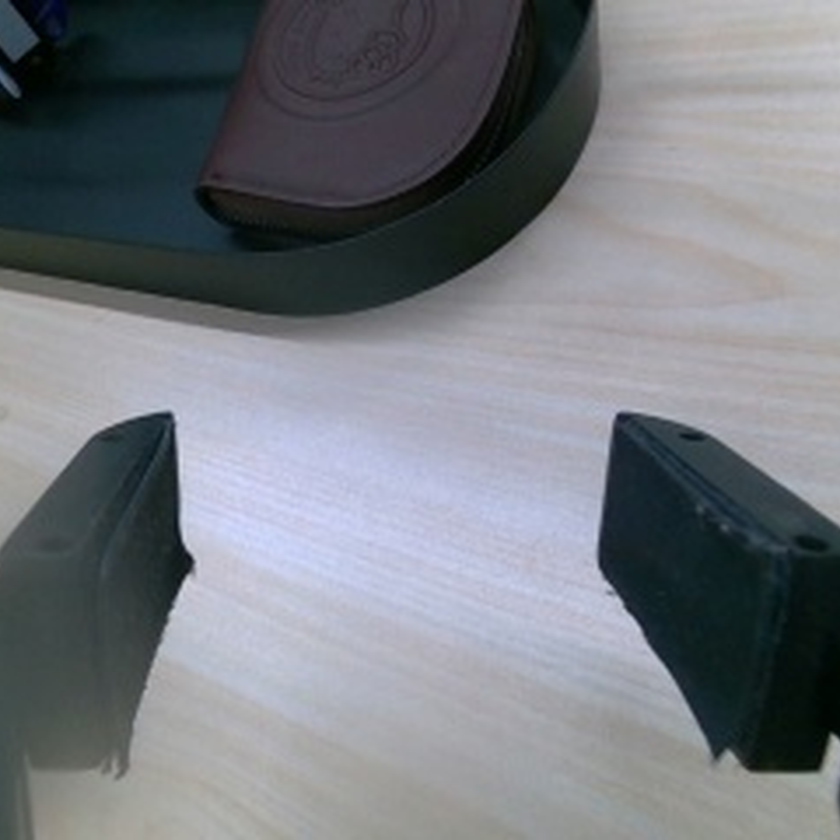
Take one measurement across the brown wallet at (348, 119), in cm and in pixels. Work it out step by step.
Physical size: about 8.4 cm
Edge pixels: (222, 119), (512, 119)
Size in pixels = 512 - 222 = 290 px
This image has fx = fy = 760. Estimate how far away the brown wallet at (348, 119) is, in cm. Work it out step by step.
Distance from the camera = focal length * physical size / size in pixels = 760 * 8.4 / 290 = 22.0 cm
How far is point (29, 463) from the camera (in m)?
0.231
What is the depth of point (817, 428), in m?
0.162
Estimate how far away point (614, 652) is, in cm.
15.6
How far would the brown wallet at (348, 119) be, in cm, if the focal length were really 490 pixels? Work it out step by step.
Distance from the camera = focal length * physical size / size in pixels = 490 * 8.4 / 290 = 14.2 cm
